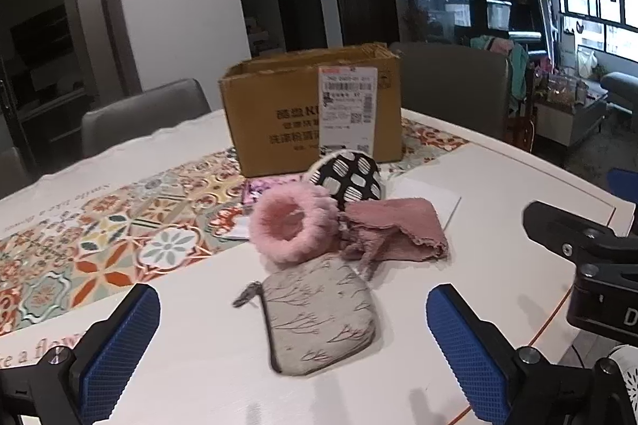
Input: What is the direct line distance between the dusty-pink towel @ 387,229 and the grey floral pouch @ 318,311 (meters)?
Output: 0.095
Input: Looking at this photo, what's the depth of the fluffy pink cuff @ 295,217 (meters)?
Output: 0.296
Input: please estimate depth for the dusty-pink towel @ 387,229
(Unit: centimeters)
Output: 27.7
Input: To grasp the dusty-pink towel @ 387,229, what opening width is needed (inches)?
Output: 2.3
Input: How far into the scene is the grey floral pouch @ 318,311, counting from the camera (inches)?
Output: 9.2
